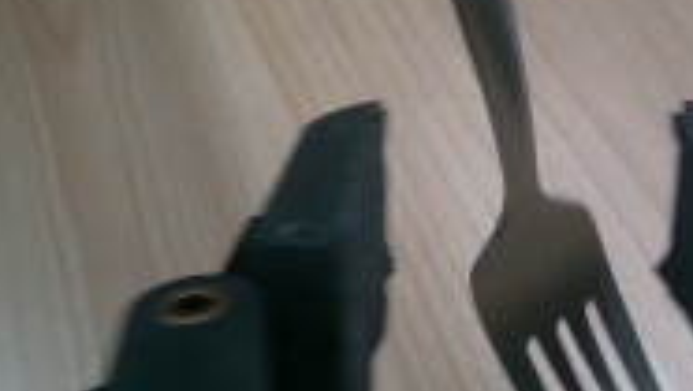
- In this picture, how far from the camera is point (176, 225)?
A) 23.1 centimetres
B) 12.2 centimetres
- A
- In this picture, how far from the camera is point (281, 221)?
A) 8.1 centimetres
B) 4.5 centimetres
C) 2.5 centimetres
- A
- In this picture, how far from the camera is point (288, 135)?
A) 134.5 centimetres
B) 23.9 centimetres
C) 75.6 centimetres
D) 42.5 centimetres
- B
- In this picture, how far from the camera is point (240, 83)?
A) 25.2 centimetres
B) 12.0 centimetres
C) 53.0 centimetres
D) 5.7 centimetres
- A
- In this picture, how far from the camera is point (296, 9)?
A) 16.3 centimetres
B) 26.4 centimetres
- B
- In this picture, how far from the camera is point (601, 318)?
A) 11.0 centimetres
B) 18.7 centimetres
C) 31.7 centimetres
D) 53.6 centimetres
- B
